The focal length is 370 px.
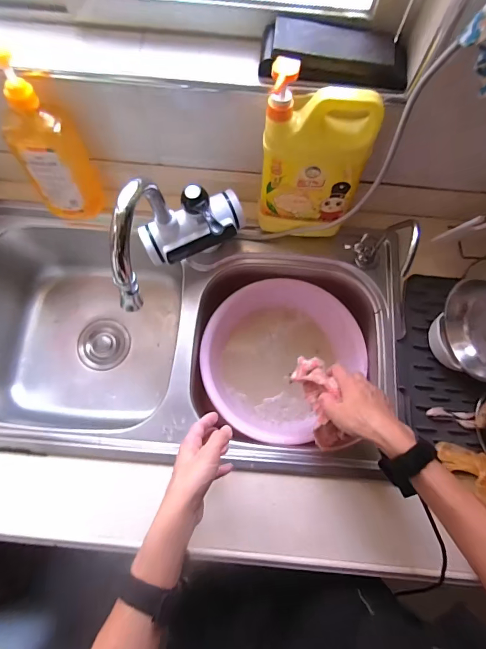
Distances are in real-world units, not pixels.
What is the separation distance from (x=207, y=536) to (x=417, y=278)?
1.742 ft

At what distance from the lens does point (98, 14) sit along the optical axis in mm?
468

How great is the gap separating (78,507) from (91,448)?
3.32 inches

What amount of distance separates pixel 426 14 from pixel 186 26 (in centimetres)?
29.6

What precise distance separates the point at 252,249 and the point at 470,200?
367 millimetres

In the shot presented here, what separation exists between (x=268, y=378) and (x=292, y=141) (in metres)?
0.423

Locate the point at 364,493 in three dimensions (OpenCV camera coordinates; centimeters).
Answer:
(18.3, 25.5, 55.2)

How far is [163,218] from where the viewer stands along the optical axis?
0.518 metres

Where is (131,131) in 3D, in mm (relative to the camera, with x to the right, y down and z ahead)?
(-182, -314, 596)

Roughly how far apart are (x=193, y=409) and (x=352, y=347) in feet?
1.049

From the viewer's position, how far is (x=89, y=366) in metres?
0.758

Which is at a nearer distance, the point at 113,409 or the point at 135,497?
the point at 135,497

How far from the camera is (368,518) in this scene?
541 mm

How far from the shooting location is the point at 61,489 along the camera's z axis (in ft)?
1.814

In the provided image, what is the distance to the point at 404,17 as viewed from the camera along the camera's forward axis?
450mm

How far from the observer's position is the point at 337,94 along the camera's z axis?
0.446 m

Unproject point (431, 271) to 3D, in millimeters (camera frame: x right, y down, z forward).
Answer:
(321, -90, 626)

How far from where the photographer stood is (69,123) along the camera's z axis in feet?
1.811

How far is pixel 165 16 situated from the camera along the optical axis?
476 mm

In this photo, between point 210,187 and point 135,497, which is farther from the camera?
point 210,187

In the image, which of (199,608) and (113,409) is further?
(113,409)

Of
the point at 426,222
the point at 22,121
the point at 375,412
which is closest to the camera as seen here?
the point at 375,412

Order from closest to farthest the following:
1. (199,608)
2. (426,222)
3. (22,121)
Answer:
(22,121) < (199,608) < (426,222)
